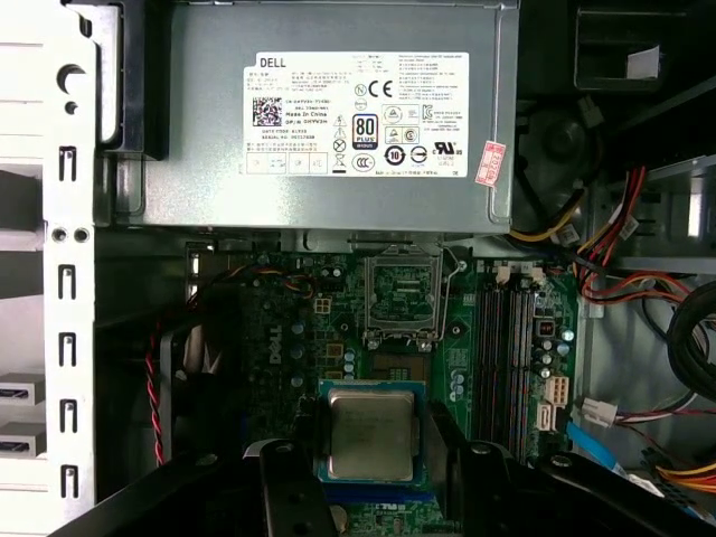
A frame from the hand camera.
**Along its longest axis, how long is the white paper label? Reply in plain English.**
The estimated length of the white paper label is 0.078 metres.

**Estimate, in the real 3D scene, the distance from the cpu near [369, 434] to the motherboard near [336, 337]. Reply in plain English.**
As the crow flies, the cpu to the motherboard is 0.140 metres.

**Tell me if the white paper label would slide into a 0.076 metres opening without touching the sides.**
yes

